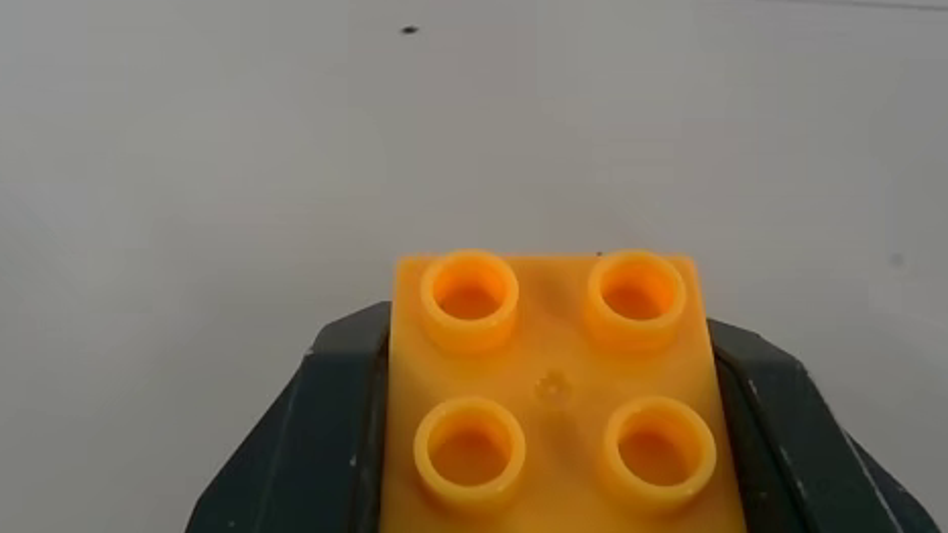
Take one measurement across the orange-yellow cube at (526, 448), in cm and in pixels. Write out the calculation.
Actual size ≈ 3.1 cm
Endpoints: (390, 447), (730, 451)
Apparent size = √((730 − 390)² + (451 − 447)²) = 340 px
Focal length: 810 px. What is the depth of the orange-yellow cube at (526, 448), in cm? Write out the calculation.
Depth = focal length × actual size / apparent size = 810 × 3.1 / 340 = 7.4 cm
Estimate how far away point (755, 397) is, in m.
0.073
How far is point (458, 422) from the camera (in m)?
0.073
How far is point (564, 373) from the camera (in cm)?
7.8
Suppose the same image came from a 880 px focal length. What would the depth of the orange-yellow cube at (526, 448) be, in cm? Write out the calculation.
Depth = focal length × actual size / apparent size = 880 × 3.1 / 340 = 8.0 cm
